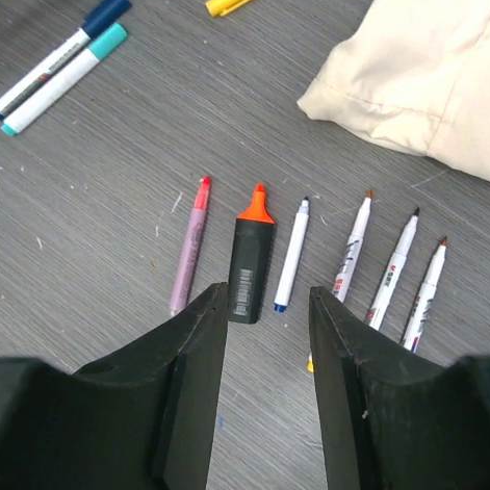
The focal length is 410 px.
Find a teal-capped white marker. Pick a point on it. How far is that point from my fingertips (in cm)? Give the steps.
Where the fingertips would meet: pixel (267, 294), depth: about 14.9 cm
Teal-capped white marker: pixel (67, 78), depth: about 31.6 cm
Forward = object depth - fingertip depth = 31.6 - 14.9 = 16.7 cm
Right of the fingertips: about -15.9 cm
Down from the fingertips: about -14.8 cm
Straight-line distance = sqrt(forward^2 + right^2 + down^2) = sqrt(16.7^2 + (-15.9)^2 + (-14.8)^2) = 27.4 cm
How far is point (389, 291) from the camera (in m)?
0.284
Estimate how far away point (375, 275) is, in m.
0.294
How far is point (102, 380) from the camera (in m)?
0.067
